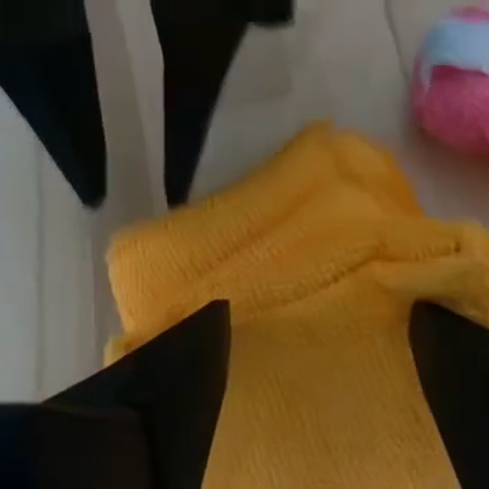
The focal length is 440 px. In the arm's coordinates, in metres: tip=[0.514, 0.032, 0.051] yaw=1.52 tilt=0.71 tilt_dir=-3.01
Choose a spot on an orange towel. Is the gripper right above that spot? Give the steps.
Orange towel: pixel (311, 245)
Going straight down, the gripper lands at: (333, 332)
Gap right in the picture ≈ -0.005 m
Gap up in the picture ≈ 0.025 m
Picture right, in the arm's axes = (cos(yaw), sin(yaw)) = (cos(1.52), sin(1.52)) = (0.051, 0.999)
Picture up, in the arm's axes = (-sin(yaw), cos(yaw)) = (-0.999, 0.051)
Move = gap right × picture right + gap up × picture up = -0.005 × (0.051, 0.999) + 0.025 × (-0.999, 0.051) = (-0.025, -0.004) m
New position = tip + move = (0.514, 0.032) + (-0.025, -0.004) = (0.489, 0.028) m
Distance to move = √((-0.025)² + (-0.004)²) = 0.025 m
Lined up (within 0.02 m)? 0.025 ≥ 0.02, so no
